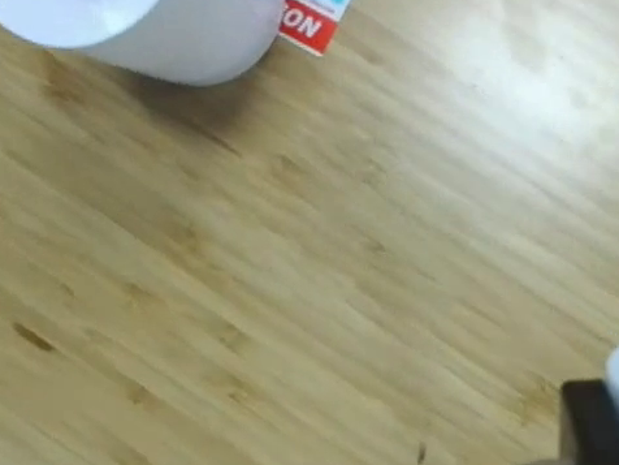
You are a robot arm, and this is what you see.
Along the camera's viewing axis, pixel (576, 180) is 13 inches out.
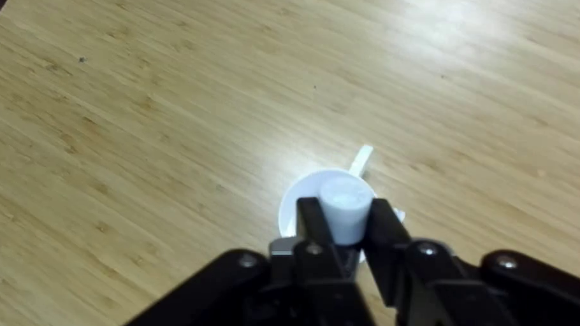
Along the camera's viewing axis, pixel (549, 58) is 16 inches out.
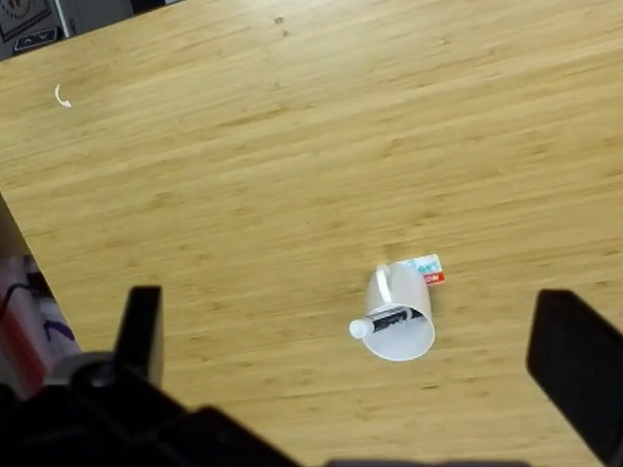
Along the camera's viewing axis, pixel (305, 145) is 28 inches out.
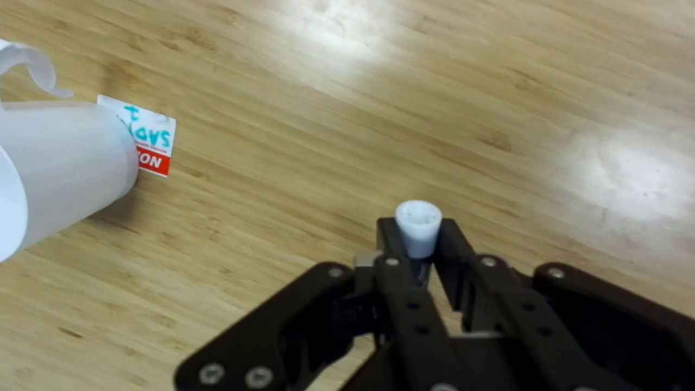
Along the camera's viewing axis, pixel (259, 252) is 10 inches out.
